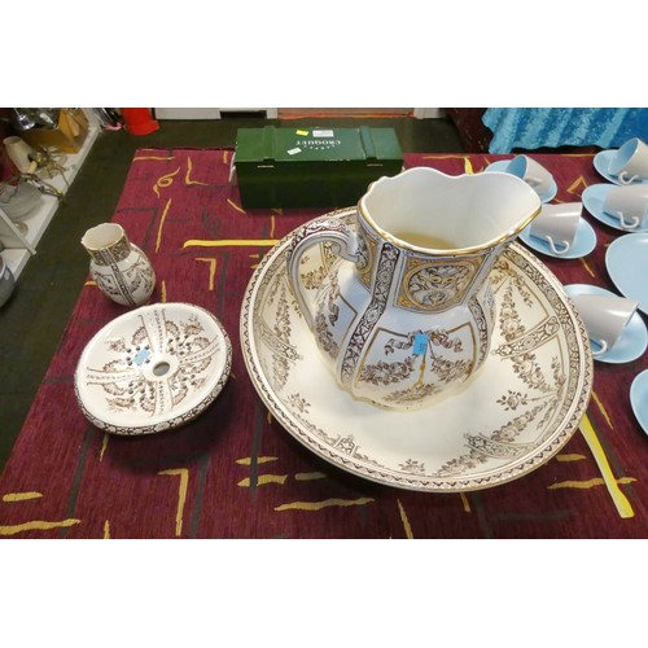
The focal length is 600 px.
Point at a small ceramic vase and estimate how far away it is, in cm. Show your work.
Location: (118, 265)
Opposite edges: (93, 227), (144, 302)
Size in pixels = √((144 - 93)² + (302 - 227)²) = 91 px
Real size ≈ 13.0 cm
Distance from the camera = focal length × real size / size in pixels = 600 × 13.0 / 91 = 85.7 cm
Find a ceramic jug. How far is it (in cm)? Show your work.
Location: (411, 281)
Opposite edges: (338, 382), (486, 173)
Size in pixels = √((486 - 338)² + (382 - 173)²) = 256 px
Real size ≈ 28.3 cm
Distance from the camera = focal length × real size / size in pixels = 600 × 28.3 / 256 = 66.3 cm
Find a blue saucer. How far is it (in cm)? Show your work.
Location: (577, 245)
Opposite edges: (525, 243), (595, 241)
Size in pixels = √((595 - 525)² + (243 - 241)²) = 70 px
Real size ≈ 11.5 cm
Distance from the camera = focal length × real size / size in pixels = 600 × 11.5 / 70 = 98.6 cm
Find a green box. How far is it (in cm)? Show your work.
Location: (312, 165)
Opposite edges: (236, 171), (402, 156)
Size in pixels = √((402 - 236)² + (171 - 156)²) = 167 px
Real size ≈ 28.5 cm
Distance from the camera = focal length × real size / size in pixels = 600 × 28.5 / 167 = 102.4 cm
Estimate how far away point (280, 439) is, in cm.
79.7
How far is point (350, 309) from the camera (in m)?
0.674
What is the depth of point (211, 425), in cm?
80.5
